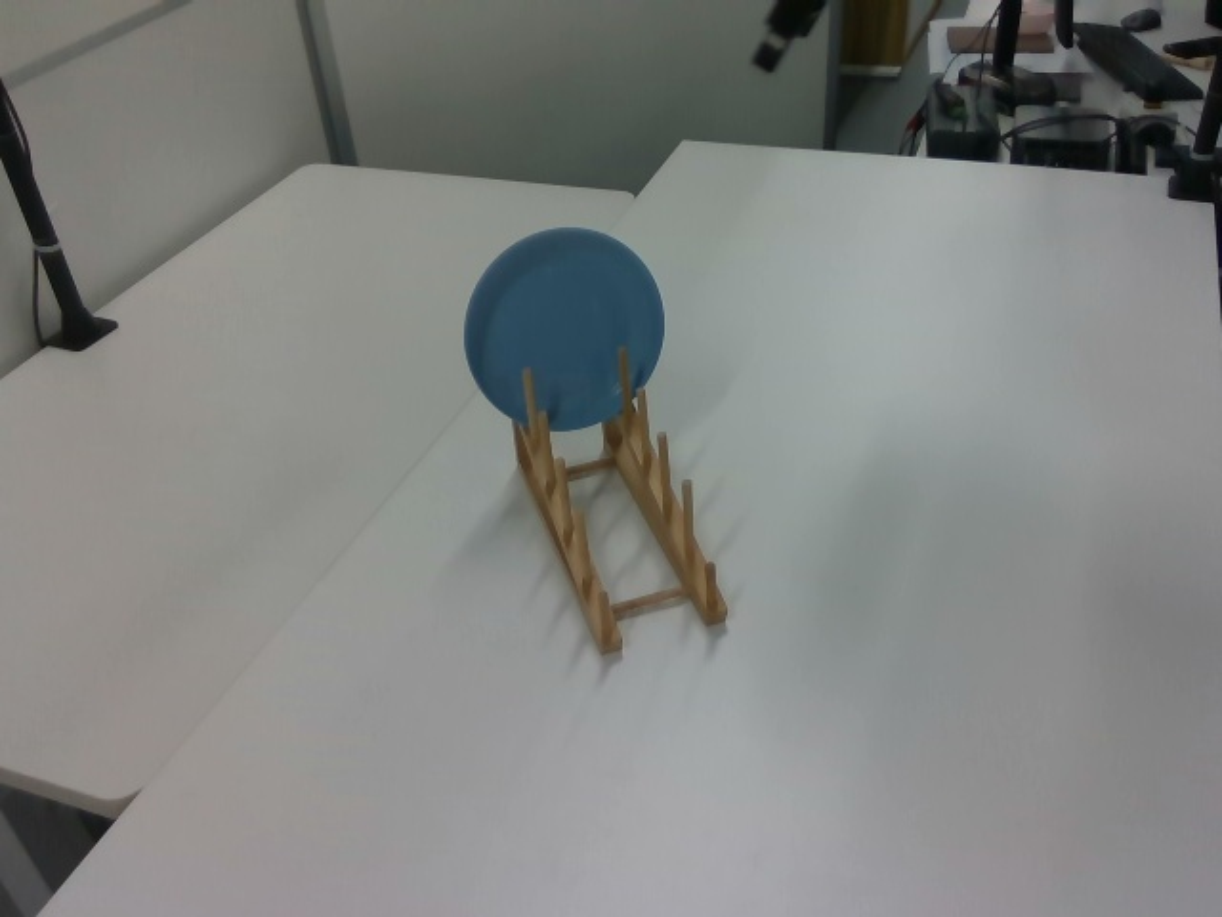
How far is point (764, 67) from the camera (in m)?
1.013
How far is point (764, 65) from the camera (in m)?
1.006
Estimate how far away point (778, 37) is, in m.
0.984
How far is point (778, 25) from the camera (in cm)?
96.0
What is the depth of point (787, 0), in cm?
94.7
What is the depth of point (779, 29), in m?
0.961
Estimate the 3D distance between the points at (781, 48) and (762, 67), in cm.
2.5
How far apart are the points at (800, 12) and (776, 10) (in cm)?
2.1
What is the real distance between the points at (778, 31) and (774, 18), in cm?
1.1
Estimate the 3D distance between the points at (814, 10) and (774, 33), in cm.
3.7
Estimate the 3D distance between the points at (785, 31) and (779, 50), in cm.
3.7
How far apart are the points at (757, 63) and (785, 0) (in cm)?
7.4
